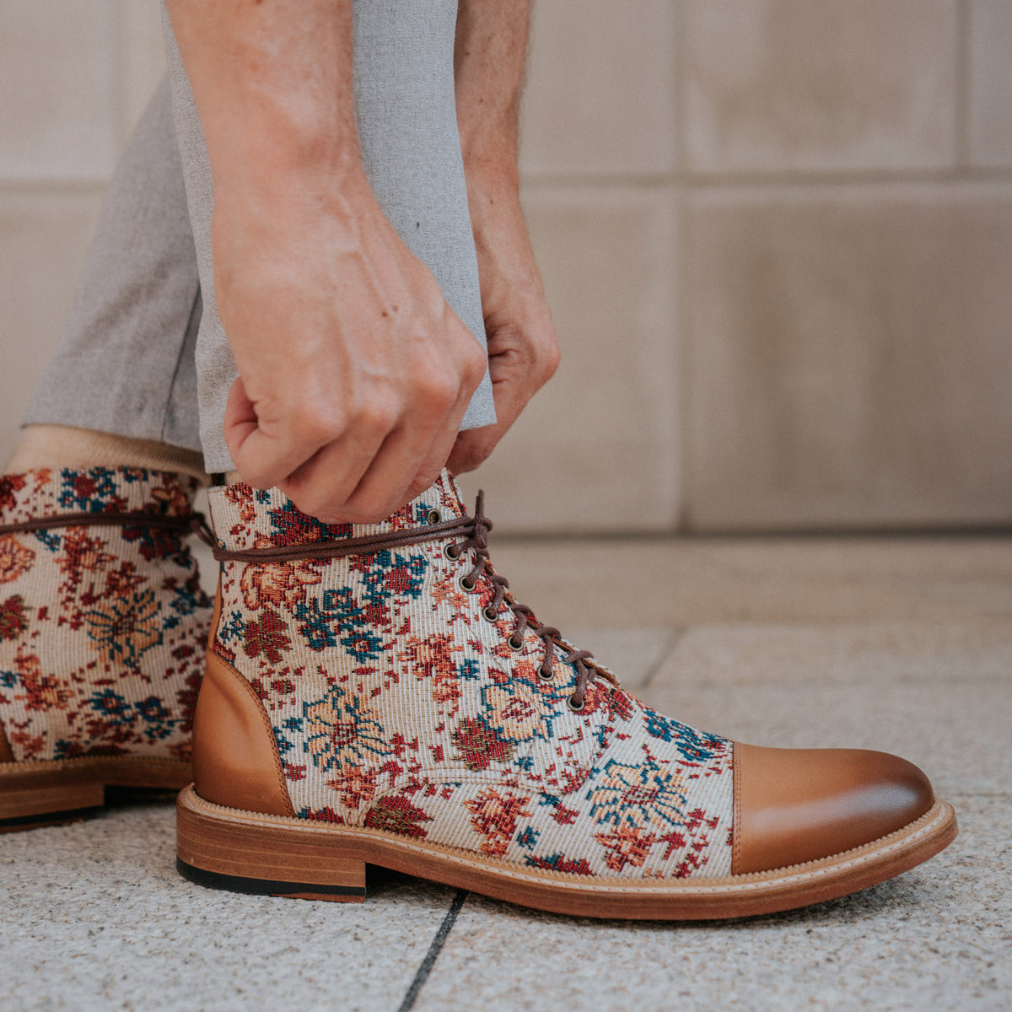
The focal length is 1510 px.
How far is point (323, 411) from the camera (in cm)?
49.5
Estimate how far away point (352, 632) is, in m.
0.60
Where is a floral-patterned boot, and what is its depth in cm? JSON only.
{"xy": [487, 745], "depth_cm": 59.3}
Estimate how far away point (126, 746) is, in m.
0.70
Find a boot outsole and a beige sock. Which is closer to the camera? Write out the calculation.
Boot outsole: pixel (346, 863), depth: about 59.6 cm
Beige sock: pixel (98, 451), depth: about 71.8 cm
Compare the depths: 59.6 < 71.8
Closer: boot outsole
